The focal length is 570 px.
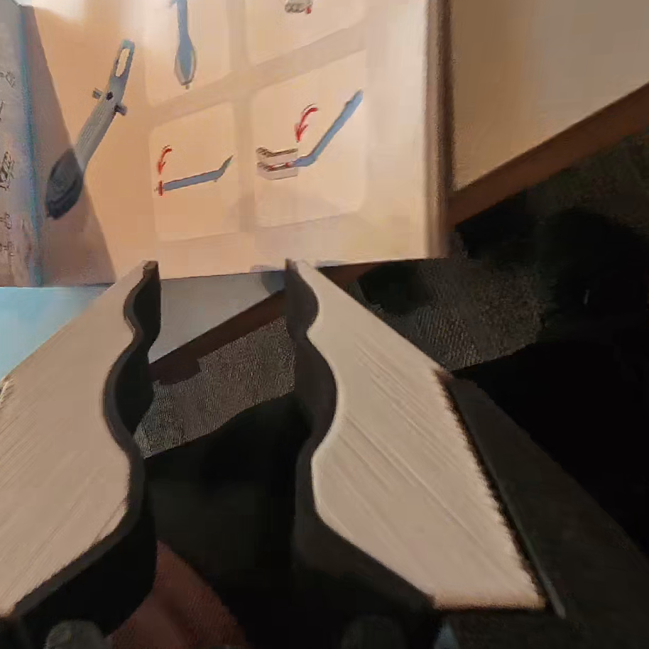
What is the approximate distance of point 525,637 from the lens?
0.065 m

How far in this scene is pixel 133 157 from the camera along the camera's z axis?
0.676 feet

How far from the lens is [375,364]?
4.04 inches

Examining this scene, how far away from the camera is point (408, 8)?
0.149 metres

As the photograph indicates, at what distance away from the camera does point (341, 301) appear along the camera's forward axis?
12.0cm

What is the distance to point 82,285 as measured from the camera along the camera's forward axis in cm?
22.9

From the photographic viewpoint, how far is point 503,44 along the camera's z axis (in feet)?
0.459
